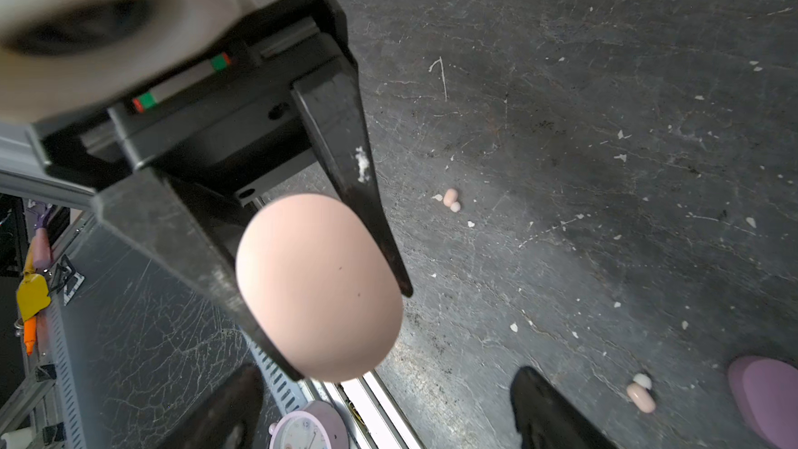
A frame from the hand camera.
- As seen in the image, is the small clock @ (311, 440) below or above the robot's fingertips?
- The small clock @ (311, 440) appears below the robot's fingertips in the image.
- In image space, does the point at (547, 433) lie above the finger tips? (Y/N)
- N.
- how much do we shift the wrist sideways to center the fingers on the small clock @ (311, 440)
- 83mm to the left or so.
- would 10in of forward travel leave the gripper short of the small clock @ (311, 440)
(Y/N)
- N
